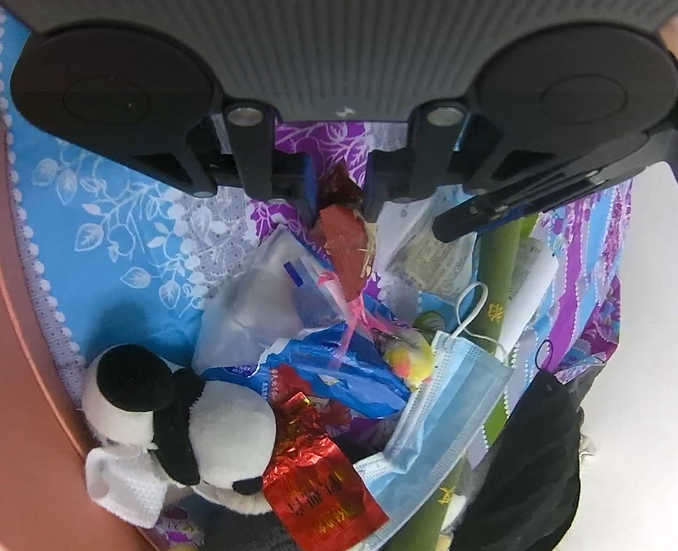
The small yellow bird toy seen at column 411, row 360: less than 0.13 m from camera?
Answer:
No.
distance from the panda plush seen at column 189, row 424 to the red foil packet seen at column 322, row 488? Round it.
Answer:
About 0.09 m.
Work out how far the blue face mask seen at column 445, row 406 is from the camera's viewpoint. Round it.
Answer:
About 0.23 m.
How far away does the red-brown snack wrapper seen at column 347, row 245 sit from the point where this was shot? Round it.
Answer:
About 0.14 m.
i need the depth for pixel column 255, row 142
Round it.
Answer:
About 0.07 m.
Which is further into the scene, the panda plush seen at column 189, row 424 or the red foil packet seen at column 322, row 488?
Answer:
The red foil packet.
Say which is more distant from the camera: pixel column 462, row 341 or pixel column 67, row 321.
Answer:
Pixel column 462, row 341.
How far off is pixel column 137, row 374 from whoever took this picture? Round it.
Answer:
About 0.12 m.
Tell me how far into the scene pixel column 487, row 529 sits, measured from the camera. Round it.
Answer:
About 0.37 m.
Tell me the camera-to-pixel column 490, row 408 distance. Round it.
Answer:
About 0.22 m.
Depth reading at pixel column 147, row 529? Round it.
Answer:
About 0.17 m.
